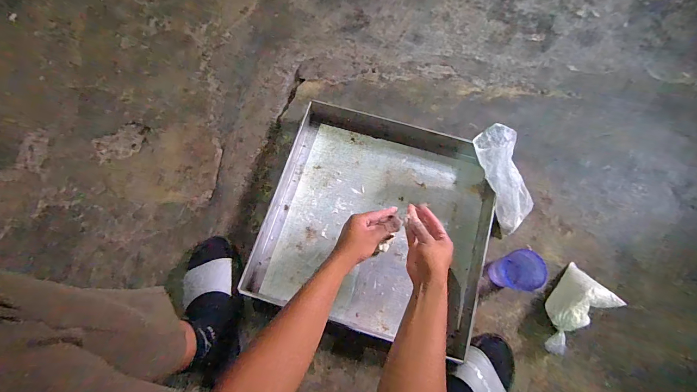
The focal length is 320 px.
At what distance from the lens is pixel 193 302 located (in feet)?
2.012

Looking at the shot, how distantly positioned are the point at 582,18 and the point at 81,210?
1359 millimetres

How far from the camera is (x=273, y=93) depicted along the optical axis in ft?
2.696

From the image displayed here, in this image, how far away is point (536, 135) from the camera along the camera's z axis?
778mm

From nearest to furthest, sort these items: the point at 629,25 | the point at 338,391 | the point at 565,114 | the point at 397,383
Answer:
the point at 397,383 < the point at 338,391 < the point at 565,114 < the point at 629,25

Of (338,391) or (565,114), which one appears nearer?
(338,391)

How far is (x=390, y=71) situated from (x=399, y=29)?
13.8cm

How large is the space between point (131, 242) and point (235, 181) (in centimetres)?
26.1

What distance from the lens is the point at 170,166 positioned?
0.764 meters

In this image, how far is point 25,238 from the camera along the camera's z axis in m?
0.713

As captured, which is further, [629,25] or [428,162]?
[629,25]

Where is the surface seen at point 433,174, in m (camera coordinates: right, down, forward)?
(0.196, -0.051, 0.747)

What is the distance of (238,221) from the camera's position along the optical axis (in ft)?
2.393

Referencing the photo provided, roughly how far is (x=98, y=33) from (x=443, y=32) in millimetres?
924

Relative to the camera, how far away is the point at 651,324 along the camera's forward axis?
63.6 centimetres

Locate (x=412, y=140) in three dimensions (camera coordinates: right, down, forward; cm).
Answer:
(15.4, -13.3, 77.5)

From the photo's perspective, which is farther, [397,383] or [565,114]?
[565,114]

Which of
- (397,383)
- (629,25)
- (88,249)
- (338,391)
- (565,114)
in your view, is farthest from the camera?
(629,25)

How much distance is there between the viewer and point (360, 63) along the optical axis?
84.2 centimetres

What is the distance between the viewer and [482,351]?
2.010 ft

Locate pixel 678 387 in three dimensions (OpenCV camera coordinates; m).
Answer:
(0.584, 0.340, 0.574)

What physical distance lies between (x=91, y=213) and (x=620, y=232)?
118.6 centimetres

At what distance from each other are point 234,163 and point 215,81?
0.235 metres
